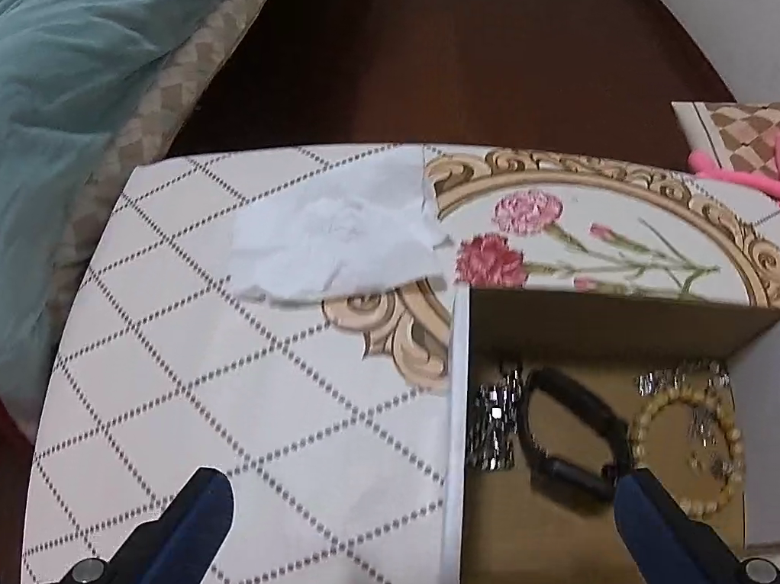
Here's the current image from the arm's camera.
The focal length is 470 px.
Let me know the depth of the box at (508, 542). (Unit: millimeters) 206 mm
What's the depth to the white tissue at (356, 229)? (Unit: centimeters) 27.1 cm
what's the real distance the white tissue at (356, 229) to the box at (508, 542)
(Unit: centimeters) 19.2 cm
